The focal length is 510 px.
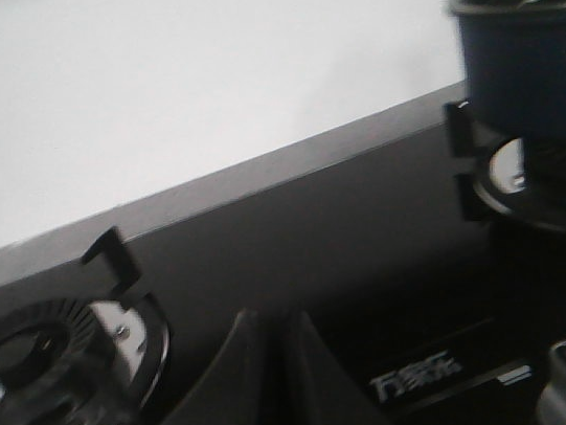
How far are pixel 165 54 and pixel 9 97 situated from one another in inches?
5.86

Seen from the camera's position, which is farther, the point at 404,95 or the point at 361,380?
the point at 404,95

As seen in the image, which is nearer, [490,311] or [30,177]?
[490,311]

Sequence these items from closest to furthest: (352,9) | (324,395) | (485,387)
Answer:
1. (324,395)
2. (485,387)
3. (352,9)

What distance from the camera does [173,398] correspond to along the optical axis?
0.32 meters

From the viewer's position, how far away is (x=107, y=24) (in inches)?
18.56

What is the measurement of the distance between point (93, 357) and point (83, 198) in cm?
26.7

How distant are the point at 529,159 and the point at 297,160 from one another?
0.26 m

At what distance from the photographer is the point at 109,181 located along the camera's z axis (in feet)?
1.77

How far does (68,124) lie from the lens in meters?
0.50

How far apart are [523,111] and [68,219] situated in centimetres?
44.5

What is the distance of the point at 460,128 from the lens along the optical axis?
17.17 inches

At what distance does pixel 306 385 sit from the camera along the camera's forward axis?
7.7 centimetres

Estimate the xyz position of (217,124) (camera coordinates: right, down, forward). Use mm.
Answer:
(-70, -94, 543)

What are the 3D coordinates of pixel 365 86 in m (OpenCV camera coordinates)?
(0.092, -0.140, 0.574)

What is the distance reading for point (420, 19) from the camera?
0.56 meters

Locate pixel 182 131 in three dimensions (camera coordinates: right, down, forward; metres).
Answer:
(-0.105, -0.085, 0.535)

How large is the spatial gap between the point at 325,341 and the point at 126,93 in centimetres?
32.1

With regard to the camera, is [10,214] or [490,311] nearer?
[490,311]

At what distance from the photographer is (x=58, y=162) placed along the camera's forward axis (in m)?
0.52

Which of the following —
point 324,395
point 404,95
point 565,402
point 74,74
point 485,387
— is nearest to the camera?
point 324,395

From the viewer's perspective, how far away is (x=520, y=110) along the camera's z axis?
0.31 meters

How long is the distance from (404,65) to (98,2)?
1.061 feet
